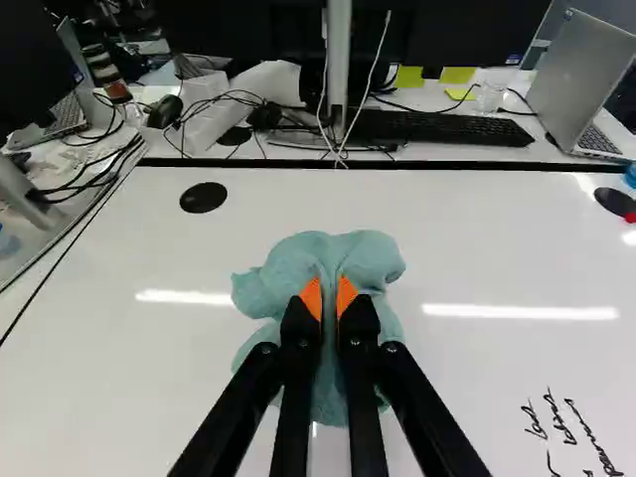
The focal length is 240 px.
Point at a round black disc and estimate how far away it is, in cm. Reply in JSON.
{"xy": [204, 198], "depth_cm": 46.3}
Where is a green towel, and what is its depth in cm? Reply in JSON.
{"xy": [298, 260], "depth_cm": 20.5}
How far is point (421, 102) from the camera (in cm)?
70.4
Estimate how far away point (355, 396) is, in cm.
10.1
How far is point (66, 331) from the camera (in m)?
0.309
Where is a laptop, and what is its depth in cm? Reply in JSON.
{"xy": [586, 79], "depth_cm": 48.0}
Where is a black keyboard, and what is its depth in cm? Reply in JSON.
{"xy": [441, 127], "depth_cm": 55.9}
